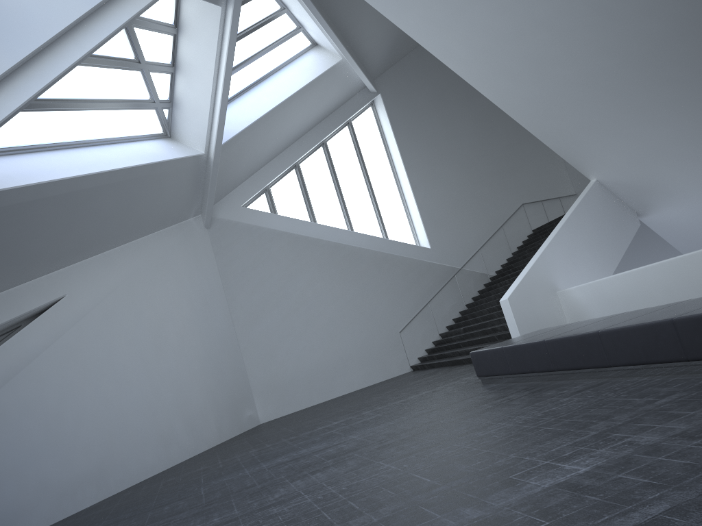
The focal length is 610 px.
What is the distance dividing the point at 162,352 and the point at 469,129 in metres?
15.2

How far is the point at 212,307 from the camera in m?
15.9

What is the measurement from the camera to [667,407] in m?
4.96

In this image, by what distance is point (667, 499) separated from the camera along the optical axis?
310 cm

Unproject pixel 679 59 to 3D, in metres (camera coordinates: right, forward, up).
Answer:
(5.74, 10.61, 3.55)

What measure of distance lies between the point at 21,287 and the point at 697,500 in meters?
10.5

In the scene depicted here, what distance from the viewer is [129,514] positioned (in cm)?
790

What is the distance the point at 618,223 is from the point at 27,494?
15.2 metres

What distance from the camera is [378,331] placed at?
1892 centimetres

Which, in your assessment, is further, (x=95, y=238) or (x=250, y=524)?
(x=95, y=238)

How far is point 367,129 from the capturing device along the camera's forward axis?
21751mm

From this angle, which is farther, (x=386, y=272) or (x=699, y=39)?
(x=386, y=272)

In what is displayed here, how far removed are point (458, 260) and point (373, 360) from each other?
5.20 m

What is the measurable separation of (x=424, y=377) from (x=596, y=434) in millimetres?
10441

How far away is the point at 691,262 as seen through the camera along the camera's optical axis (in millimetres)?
10246

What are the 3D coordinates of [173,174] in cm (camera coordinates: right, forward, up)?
(-414, 1416, 207)

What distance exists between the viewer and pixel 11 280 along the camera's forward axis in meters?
10.1

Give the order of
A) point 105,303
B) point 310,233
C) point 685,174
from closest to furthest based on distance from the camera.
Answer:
1. point 105,303
2. point 685,174
3. point 310,233

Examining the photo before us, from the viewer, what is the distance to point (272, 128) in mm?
17632

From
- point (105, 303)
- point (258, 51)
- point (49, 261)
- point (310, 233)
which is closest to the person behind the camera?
point (49, 261)

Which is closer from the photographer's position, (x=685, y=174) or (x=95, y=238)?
(x=95, y=238)

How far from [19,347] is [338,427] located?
209 inches

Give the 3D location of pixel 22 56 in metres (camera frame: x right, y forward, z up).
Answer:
(-4.31, 7.97, 2.71)
